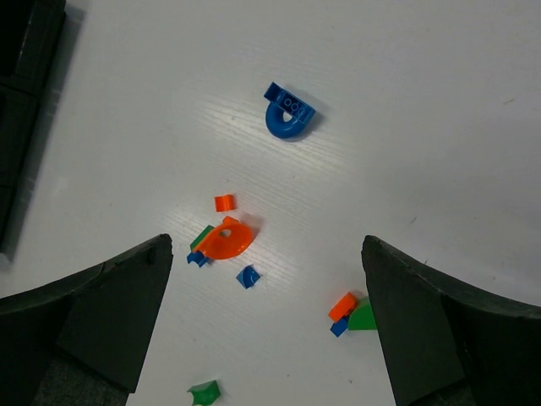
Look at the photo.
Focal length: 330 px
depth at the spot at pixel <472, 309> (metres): 0.07
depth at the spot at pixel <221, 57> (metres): 0.34
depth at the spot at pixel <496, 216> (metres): 0.25
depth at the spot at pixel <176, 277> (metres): 0.36
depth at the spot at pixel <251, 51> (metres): 0.33
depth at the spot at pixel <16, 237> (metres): 0.45
